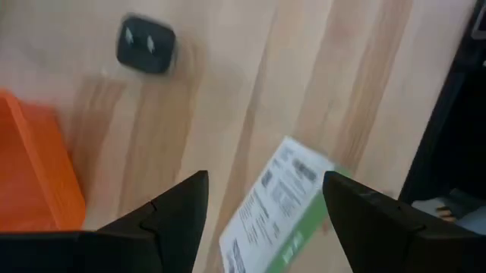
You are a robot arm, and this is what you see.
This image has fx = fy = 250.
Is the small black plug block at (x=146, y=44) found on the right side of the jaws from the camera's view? No.
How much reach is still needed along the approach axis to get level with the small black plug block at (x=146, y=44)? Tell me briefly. 96 millimeters along the approach axis.
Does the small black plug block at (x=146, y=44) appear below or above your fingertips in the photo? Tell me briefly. The small black plug block at (x=146, y=44) appears above the fingertips in the photo.
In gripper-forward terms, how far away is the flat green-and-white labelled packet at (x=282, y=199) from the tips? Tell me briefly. 53 millimeters more.
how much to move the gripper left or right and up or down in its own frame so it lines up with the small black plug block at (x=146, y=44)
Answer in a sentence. You'd move 83 millimeters left and 60 millimeters up.
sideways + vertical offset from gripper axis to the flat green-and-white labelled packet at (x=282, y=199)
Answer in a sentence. It's 16 millimeters right and 44 millimeters down.
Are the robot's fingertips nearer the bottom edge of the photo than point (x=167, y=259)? No.
